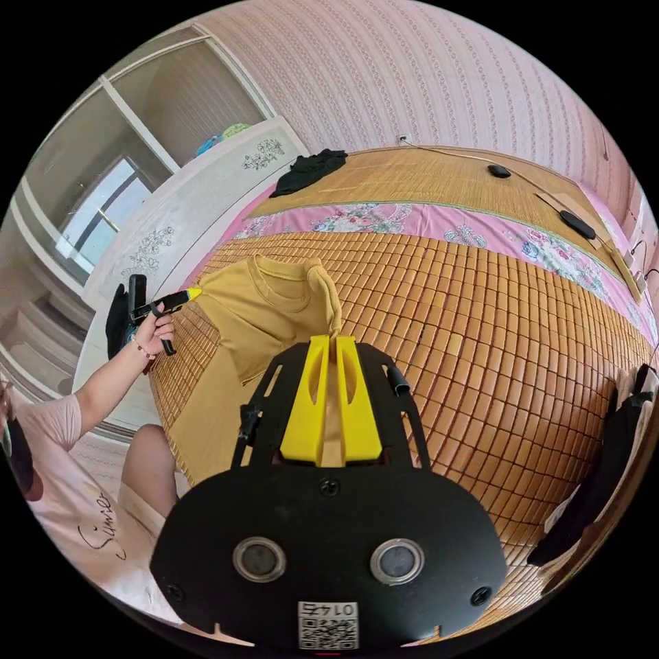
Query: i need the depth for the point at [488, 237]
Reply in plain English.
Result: Relative to the camera, the point at [488, 237] sits at a depth of 11.8in.
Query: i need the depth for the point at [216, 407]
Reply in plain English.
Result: Relative to the camera, the point at [216, 407] sits at a depth of 14.2in.
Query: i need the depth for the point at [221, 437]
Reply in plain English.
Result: Relative to the camera, the point at [221, 437] sits at a depth of 12.6in.
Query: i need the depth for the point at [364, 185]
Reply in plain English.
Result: Relative to the camera, the point at [364, 185] sits at a depth of 23.0in.
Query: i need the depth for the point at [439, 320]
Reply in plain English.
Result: Relative to the camera, the point at [439, 320] sits at a depth of 10.7in.
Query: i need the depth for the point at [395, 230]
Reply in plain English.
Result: Relative to the camera, the point at [395, 230] sits at a depth of 15.9in.
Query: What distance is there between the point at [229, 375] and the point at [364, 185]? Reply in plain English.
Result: Between the point at [229, 375] and the point at [364, 185], the distance is 30.0in.
